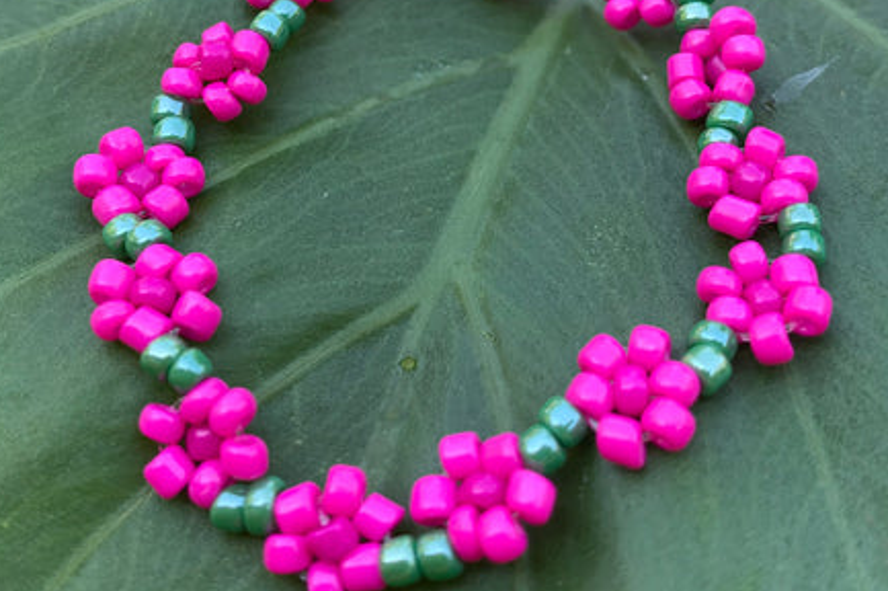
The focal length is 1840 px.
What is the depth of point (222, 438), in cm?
12.9
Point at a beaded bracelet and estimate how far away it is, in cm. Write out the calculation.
Location: (603, 374)
Edge pixels: (142, 429), (763, 54)
Apparent size = √((763 - 142)² + (429 - 54)²) = 725 px
True size ≈ 5.3 cm
Distance = focal length · true size / apparent size = 1840 · 5.3 / 725 = 13.5 cm
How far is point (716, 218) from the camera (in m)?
0.14
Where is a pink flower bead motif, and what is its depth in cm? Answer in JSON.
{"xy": [138, 179], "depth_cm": 14.0}
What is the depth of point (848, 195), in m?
0.14
